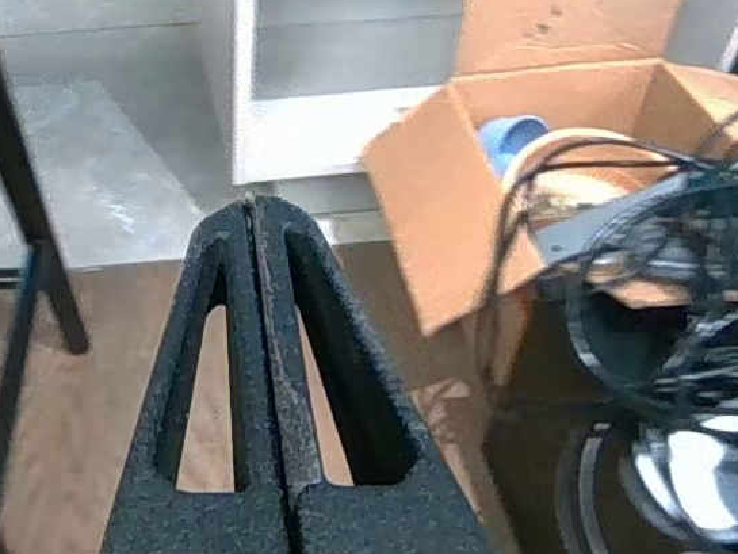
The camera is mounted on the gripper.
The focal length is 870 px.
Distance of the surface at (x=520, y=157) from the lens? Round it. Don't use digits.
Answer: thirty-seven inches
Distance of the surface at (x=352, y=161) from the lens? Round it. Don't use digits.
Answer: forty-two inches
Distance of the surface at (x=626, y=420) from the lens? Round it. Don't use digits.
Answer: twenty-five inches
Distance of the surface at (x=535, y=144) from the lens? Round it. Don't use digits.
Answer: thirty-seven inches
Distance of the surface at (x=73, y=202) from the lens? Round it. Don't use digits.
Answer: forty-three inches
